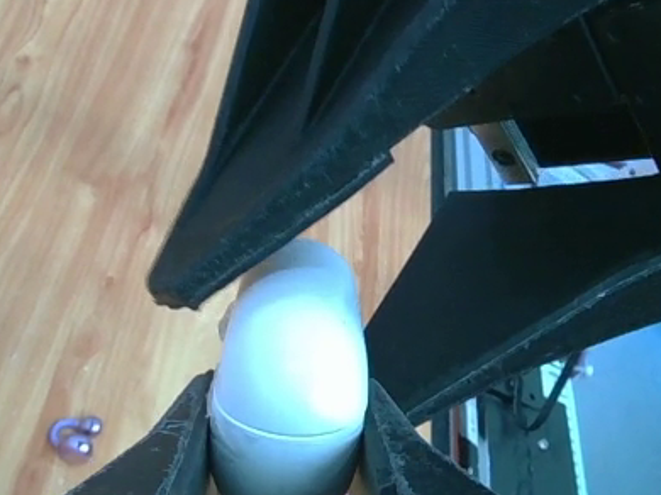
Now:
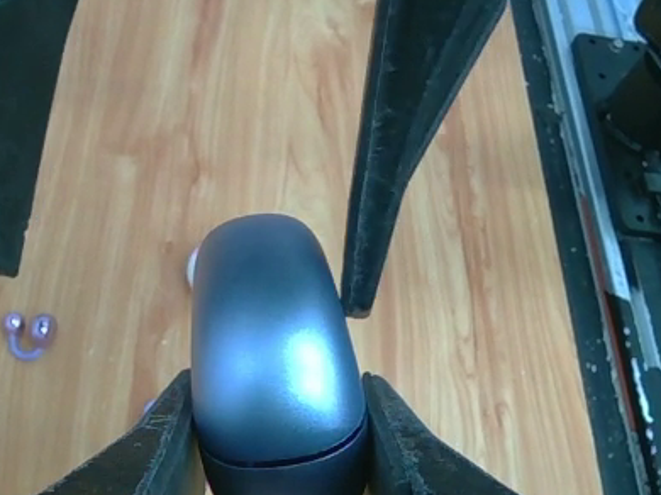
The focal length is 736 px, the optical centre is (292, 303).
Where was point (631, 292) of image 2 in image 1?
[479, 439]
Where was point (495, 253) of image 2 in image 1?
hidden
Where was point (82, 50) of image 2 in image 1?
[69, 75]
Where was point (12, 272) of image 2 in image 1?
moved
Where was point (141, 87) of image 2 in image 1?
[115, 128]
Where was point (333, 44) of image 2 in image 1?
hidden
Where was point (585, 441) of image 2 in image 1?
out of view
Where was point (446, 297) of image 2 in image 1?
hidden
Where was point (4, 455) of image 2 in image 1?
out of view
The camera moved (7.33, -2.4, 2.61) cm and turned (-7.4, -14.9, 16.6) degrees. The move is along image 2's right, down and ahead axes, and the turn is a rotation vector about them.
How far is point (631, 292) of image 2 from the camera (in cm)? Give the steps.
In image 1: (479, 439)
Lens distortion: small
Corrected for the turn = (479, 439) rotated by (7.4, 14.9, -16.6) degrees = (718, 259)
Parallax in x = 718 - 631 = 87 px
Pixels from centre = 718 - 292 = 426 px
Depth = (focal length * move right - pixels from centre * move ahead) / parallax = (736 * 7.33 - 426 * 2.61) / 87 = (5394.88 - 1111.86) / 87 = 4283.02 / 87 = 49.2 cm
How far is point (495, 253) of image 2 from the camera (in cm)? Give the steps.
In image 1: hidden, so can't triangulate
Depth: about 49.4 cm
